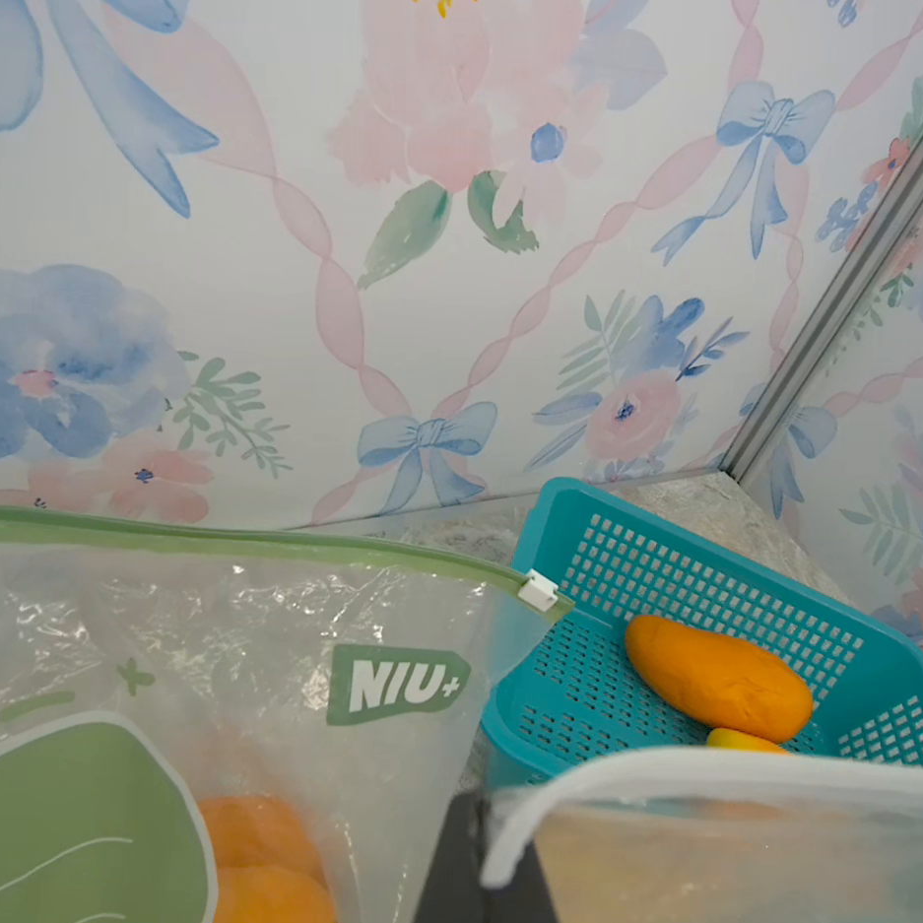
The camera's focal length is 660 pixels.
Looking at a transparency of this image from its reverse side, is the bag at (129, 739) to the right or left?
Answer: right
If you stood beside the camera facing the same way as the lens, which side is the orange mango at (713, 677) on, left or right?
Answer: right
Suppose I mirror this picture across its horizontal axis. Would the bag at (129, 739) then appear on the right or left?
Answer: left
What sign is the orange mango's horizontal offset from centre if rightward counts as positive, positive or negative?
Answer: positive
